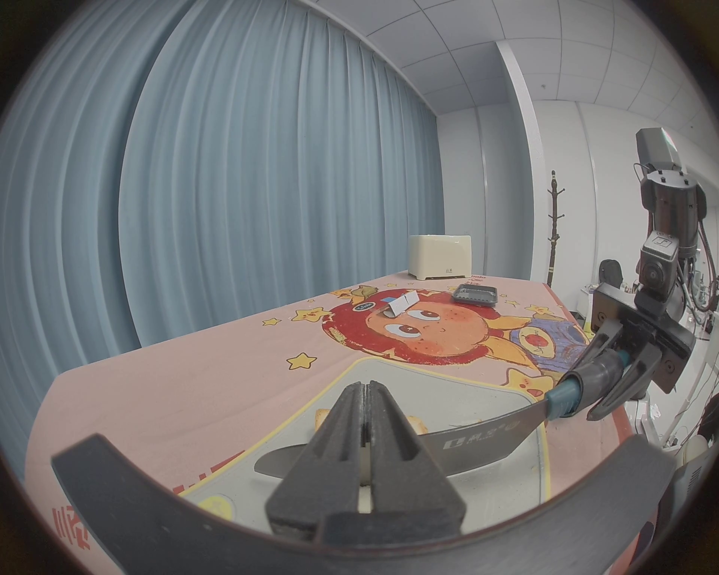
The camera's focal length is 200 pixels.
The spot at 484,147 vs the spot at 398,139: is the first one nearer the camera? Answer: No
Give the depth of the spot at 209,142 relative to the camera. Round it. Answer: 0.6m
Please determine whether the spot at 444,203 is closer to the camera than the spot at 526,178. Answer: No
